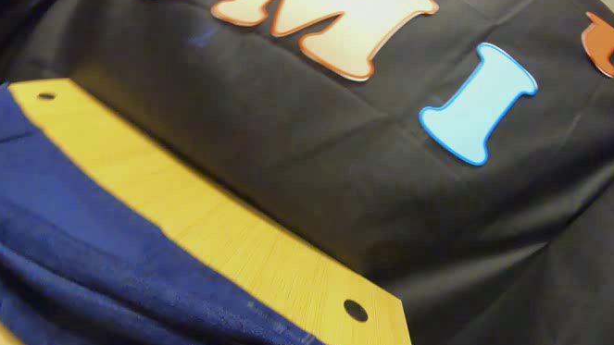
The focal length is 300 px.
Find the depth of the surface at (x=242, y=124).
Options: 1.570 m | 2.646 m | 0.931 m | 0.552 m
0.552 m
Determine whether the surface at (x=220, y=254) is positioned farther from the camera than the surface at (x=461, y=191).
Options: Yes | No
No
camera to the surface at (x=496, y=265) distance pls
Options: 0.373 m | 0.601 m
0.601 m
What's the depth of the surface at (x=263, y=227) in this frame?
Options: 0.567 m | 0.319 m
0.567 m
So how far away from us is the surface at (x=287, y=59) in this picture?
Options: 1.334 m | 0.513 m | 2.149 m | 0.827 m
0.513 m
Tell me the distance between the surface at (x=287, y=59) and the surface at (x=263, y=227).
Options: 1.006 m | 0.364 m | 0.605 m
0.364 m
depth from camera for the surface at (x=279, y=204)
Options: 1.050 m | 0.584 m
0.584 m
